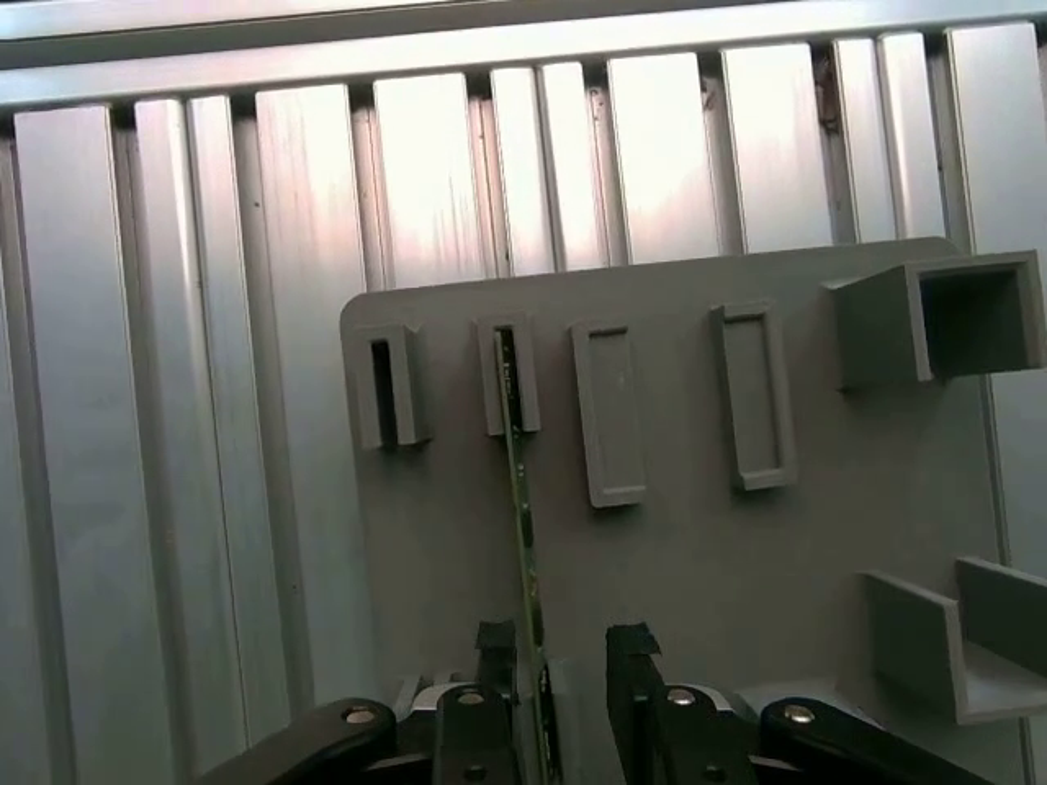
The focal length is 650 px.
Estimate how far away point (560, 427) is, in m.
0.208
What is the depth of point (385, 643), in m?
0.207
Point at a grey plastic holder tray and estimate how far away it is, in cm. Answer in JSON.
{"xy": [758, 437], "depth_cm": 20.2}
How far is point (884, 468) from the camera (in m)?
0.212
